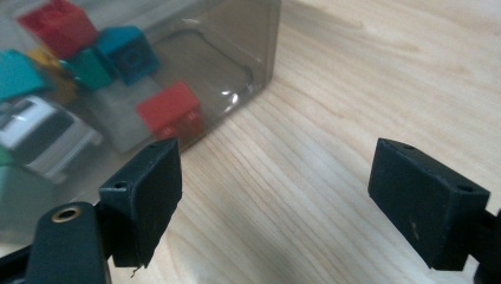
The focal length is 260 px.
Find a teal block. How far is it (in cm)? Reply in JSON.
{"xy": [85, 66], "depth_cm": 18.5}
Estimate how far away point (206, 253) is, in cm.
13.3
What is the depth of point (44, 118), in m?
0.136
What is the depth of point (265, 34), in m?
0.229
